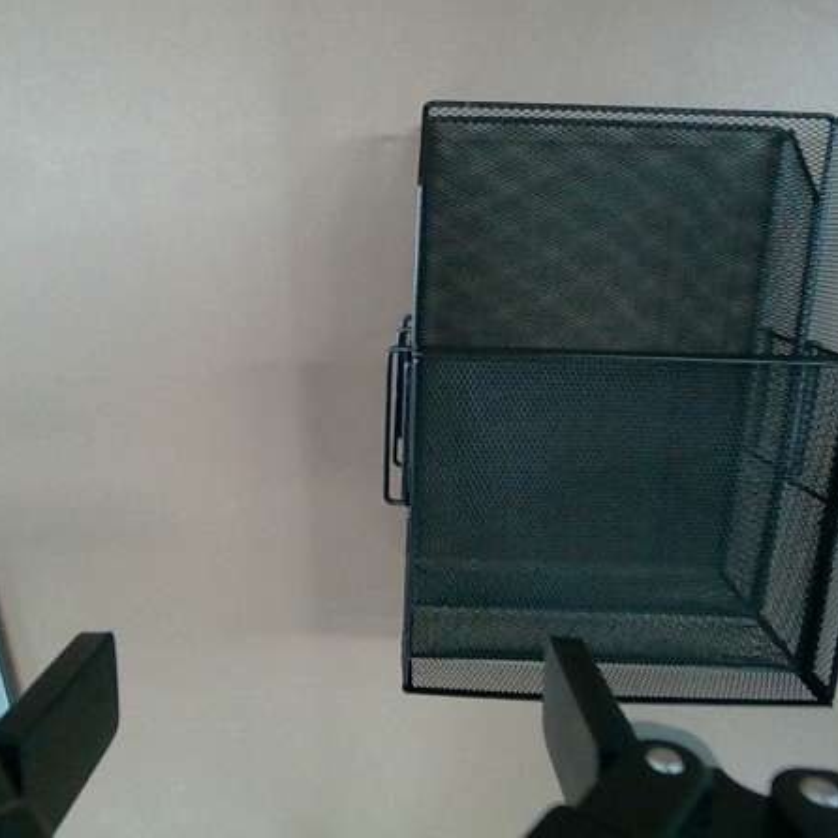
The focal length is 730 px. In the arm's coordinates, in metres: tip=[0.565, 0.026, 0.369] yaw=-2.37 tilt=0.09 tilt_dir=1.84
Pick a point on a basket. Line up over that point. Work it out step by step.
Basket: pixel (696, 491)
Spot straight below the gripper: (384, 388)
Offset right in the picture ≈ 0.228 m
Offset up in the picture ≈ -0.089 m
Picture right, in the arm's axes = (cos(yaw), sin(yaw)) = (cos(-2.37), sin(-2.37)) = (-0.717, -0.697)
Picture up, in the arm's axes = (-sin(yaw), cos(yaw)) = (0.697, -0.717)
Move = offset right × picture right + offset up × picture up = 0.228 × (-0.717, -0.697) + (-0.089) × (0.697, -0.717) = (-0.226, -0.095) m
Goal = tip + move = (0.565, 0.026) + (-0.226, -0.095) = (0.339, -0.069) m
Length of the move = √((-0.226)² + (-0.095)²) = 0.245 m
Lined up to begin with (within 0.02 m)? 0.245 ≥ 0.02, so no
